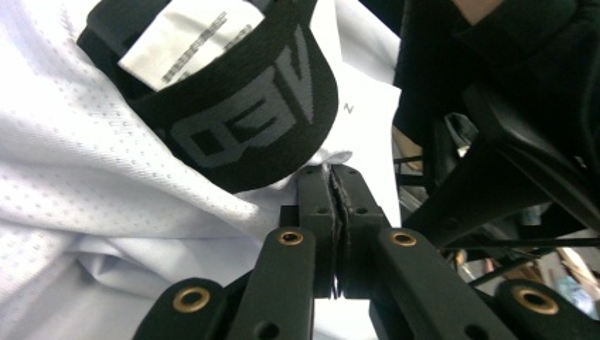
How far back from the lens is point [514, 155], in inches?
Around 10.3in.
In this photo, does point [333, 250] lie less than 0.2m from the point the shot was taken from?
Yep.
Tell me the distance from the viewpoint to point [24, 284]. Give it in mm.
Around 81mm.
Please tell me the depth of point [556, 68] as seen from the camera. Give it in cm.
Around 26.3cm.
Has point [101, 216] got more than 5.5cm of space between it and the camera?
Yep.
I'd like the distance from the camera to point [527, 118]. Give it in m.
Around 0.282m.
